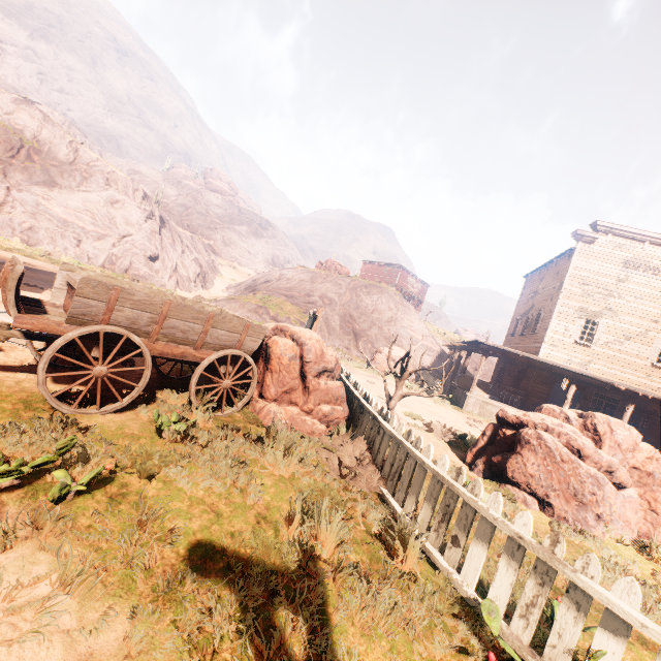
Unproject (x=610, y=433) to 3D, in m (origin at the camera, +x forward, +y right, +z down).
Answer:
(6.66, 5.65, 2.07)

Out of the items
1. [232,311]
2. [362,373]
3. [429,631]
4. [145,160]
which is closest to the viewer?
[429,631]

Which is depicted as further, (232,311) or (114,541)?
(232,311)

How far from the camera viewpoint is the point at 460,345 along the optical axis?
21.9 metres

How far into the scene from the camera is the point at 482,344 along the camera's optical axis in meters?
16.8

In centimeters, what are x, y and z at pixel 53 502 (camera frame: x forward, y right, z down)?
(246, -207, 128)

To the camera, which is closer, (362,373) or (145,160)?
(362,373)

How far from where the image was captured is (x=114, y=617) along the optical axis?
192cm

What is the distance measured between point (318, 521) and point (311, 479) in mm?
1168

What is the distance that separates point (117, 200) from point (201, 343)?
33315 mm

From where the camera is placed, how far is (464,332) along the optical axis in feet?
236

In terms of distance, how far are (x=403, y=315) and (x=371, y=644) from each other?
33502 mm

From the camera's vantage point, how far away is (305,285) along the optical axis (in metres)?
35.9

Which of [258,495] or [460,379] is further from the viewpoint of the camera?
[460,379]

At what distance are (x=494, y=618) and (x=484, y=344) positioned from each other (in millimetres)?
17014

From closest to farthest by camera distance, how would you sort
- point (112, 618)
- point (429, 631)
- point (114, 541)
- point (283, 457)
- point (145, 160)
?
1. point (112, 618)
2. point (114, 541)
3. point (429, 631)
4. point (283, 457)
5. point (145, 160)

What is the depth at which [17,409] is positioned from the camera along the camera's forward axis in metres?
3.66

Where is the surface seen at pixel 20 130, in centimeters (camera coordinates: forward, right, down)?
(2905, -2728, -1756)

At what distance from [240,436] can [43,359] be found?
255 cm

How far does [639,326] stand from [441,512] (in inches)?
890

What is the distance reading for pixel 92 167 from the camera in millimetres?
30891

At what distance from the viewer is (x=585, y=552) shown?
4.97 metres

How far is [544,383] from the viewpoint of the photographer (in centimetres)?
1972
